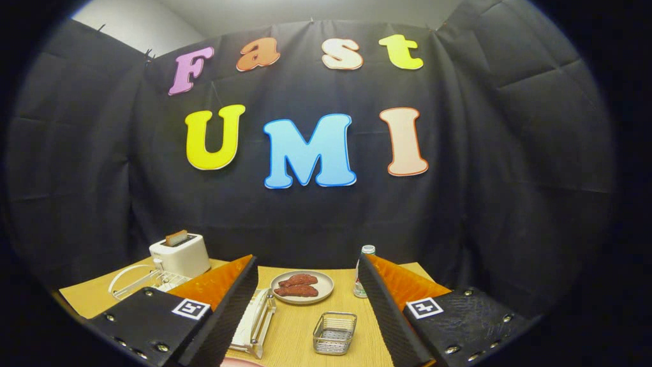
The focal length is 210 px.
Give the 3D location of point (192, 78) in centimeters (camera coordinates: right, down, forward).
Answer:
(-68.9, -62.6, 79.6)

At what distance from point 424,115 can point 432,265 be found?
720 millimetres

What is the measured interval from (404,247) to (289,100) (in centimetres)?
82.0

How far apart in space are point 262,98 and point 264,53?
0.986 feet

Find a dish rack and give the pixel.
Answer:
[140,280]

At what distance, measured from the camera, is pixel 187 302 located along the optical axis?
62 mm

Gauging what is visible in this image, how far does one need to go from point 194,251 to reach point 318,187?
53.4 cm

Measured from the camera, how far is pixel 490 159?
2.008 feet

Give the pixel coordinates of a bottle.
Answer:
[359, 287]

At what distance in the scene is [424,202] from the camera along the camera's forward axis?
0.752m

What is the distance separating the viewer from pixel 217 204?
79.5cm

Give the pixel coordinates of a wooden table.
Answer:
(306, 346)

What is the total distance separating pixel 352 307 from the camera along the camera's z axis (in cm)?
49.1

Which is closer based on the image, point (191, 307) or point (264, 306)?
point (191, 307)

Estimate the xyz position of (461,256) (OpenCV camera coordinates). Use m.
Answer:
(0.612, 0.377, 0.738)

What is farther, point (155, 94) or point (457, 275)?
point (155, 94)

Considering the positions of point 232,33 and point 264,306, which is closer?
point 264,306

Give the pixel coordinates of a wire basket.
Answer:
(335,333)

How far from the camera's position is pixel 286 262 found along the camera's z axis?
2.578ft

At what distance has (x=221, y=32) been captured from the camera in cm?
91.6

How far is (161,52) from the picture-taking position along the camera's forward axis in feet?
2.847

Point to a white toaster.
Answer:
(180, 254)
